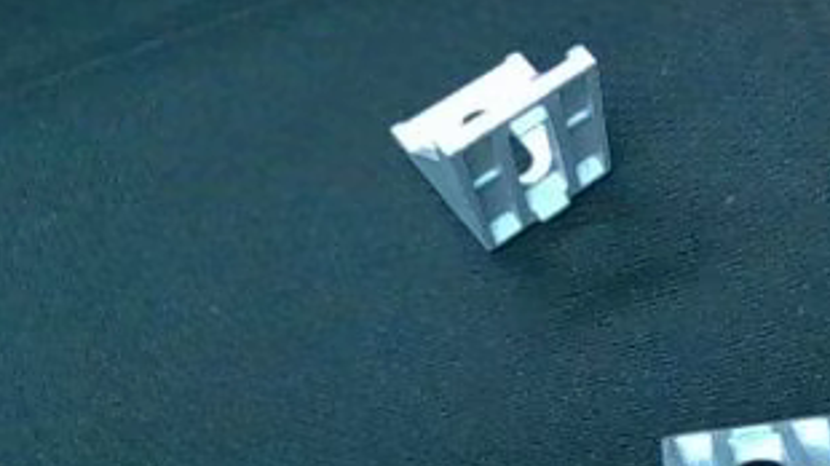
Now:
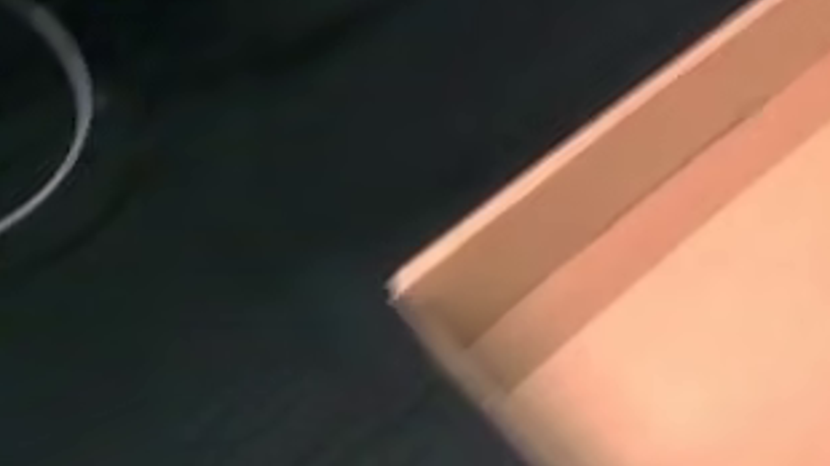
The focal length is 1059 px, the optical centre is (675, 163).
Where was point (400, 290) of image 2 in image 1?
out of view
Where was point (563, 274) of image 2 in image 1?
out of view
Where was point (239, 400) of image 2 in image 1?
out of view
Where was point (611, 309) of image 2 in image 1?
out of view
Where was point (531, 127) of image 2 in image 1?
out of view
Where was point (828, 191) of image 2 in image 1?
out of view
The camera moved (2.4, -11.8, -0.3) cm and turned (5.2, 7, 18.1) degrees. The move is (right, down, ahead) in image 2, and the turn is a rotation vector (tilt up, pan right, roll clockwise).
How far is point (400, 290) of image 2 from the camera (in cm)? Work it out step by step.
Match in image 1: out of view, so can't triangulate
Depth by eye ≈ 27.6 cm
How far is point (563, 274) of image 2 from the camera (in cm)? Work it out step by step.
Match in image 1: out of view, so can't triangulate
Depth by eye ≈ 31.8 cm
